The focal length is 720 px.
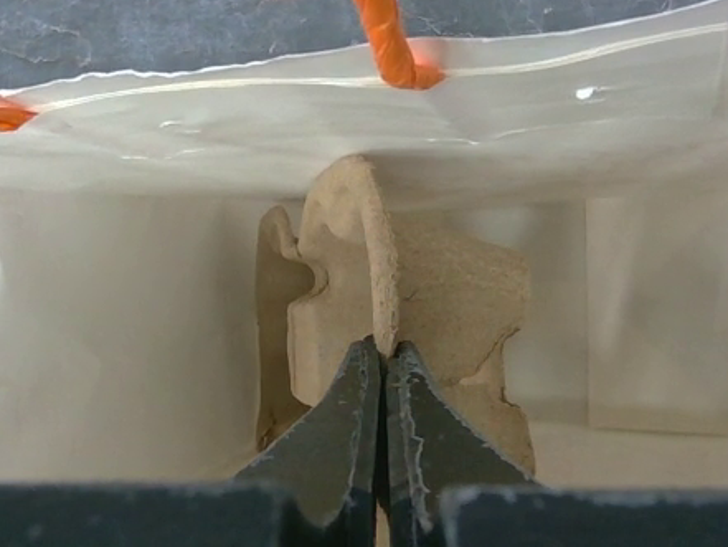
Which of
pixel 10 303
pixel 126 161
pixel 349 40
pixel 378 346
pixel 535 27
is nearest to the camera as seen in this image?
pixel 378 346

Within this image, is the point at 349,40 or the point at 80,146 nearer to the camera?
the point at 80,146

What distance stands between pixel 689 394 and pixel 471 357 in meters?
0.19

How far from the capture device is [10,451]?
0.20 m

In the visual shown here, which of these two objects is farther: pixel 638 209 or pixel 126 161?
pixel 638 209

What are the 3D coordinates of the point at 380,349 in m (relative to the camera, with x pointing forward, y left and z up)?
(0.137, -0.003, -0.015)

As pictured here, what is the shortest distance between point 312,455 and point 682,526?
59 mm

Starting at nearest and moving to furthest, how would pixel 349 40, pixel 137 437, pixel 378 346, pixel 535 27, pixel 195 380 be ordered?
pixel 378 346 → pixel 137 437 → pixel 195 380 → pixel 535 27 → pixel 349 40

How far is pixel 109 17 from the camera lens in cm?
45.8

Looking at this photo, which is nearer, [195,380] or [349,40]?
[195,380]

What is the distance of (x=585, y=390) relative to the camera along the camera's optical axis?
33.7cm

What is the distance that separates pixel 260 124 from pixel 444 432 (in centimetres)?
7.7

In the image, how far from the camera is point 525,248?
1.132 feet

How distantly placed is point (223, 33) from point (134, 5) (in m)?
0.07

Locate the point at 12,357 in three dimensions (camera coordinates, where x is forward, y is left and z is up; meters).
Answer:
(0.204, 0.099, -0.024)

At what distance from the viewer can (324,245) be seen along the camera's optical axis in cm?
18.1

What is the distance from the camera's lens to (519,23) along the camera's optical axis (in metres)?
0.35

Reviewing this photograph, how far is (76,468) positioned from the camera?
224 mm

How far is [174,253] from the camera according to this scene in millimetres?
247

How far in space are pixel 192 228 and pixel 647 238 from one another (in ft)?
0.66

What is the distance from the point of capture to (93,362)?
0.23 metres

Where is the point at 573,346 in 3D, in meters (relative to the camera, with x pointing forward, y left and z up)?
(0.338, -0.101, -0.035)
